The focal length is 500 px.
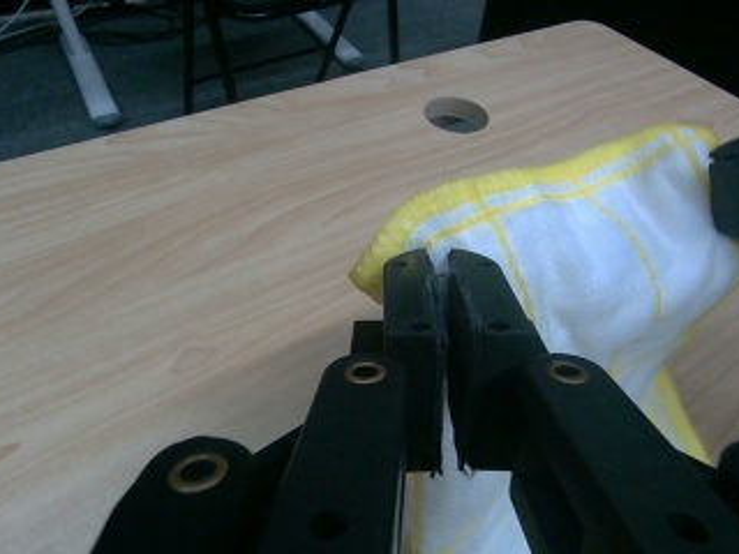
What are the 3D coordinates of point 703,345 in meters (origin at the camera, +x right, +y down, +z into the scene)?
(0.176, 0.036, 0.255)

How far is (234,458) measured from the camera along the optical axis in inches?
2.31

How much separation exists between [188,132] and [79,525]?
25.1cm

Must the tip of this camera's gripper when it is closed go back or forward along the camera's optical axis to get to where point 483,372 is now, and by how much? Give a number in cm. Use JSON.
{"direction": "back", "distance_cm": 3.6}

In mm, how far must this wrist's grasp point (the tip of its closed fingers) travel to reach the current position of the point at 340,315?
149

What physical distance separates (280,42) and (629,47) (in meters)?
1.425

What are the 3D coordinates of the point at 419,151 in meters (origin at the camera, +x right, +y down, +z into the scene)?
(0.035, -0.088, 0.349)

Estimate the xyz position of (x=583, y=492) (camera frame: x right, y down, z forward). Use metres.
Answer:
(0.023, 0.023, 0.052)

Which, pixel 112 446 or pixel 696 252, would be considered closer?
pixel 696 252

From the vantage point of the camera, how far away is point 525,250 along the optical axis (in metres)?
0.105

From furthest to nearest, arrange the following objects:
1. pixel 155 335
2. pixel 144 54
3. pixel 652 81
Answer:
pixel 144 54 → pixel 652 81 → pixel 155 335

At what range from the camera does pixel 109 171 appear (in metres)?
0.320

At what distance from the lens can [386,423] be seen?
62 mm

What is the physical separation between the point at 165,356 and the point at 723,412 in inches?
10.45

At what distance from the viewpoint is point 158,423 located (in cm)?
21.6

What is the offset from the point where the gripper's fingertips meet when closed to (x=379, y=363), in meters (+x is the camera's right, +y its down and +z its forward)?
(-0.013, 0.011, -0.038)

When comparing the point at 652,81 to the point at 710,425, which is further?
the point at 652,81

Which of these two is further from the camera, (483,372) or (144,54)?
(144,54)

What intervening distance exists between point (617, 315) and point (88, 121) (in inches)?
62.33

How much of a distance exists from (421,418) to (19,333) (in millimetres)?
237

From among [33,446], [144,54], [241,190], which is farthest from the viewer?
[144,54]

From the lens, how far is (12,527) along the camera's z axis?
18.9 centimetres

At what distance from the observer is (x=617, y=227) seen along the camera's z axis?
0.402 ft

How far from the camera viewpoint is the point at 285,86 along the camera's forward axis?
1.499 meters

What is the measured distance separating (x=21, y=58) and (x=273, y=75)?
0.786 meters

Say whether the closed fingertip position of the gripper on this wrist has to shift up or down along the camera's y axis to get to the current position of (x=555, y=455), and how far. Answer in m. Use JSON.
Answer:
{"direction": "down", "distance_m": 0.019}

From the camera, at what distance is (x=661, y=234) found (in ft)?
0.424
